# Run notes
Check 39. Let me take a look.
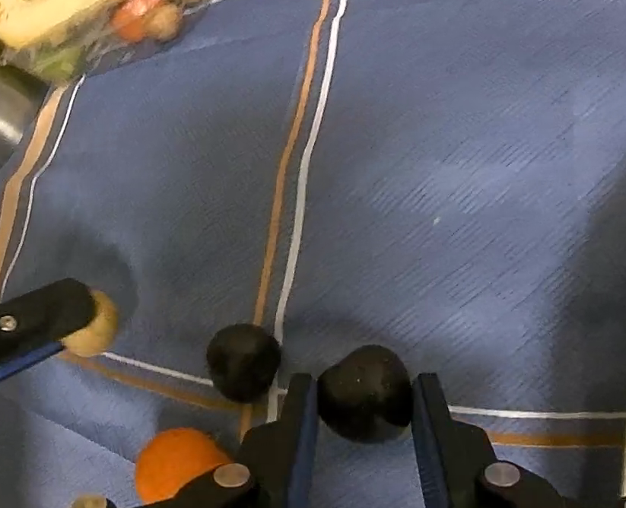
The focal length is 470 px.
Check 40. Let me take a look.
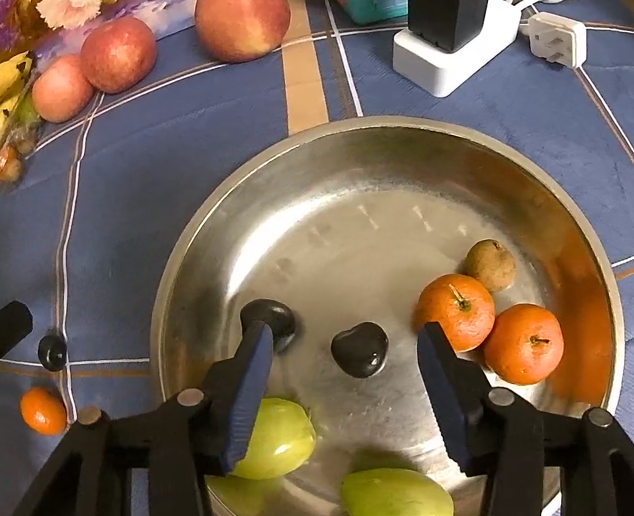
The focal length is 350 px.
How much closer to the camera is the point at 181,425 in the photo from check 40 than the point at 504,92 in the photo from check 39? 9 centimetres.
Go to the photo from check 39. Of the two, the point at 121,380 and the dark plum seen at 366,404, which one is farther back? The point at 121,380.
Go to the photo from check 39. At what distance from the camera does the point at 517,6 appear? 17 centimetres.
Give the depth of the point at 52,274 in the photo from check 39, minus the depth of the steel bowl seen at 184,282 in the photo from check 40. 5 centimetres.
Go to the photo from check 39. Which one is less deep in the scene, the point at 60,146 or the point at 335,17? The point at 335,17.
